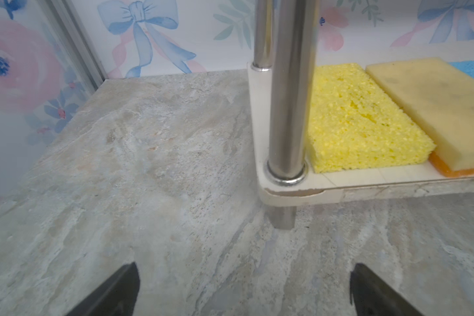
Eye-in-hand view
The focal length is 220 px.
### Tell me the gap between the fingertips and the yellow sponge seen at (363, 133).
About 11.7 cm.

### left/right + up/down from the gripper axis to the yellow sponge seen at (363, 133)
Right by 8.4 cm and up by 2.9 cm.

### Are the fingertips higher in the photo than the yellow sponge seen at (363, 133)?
No.

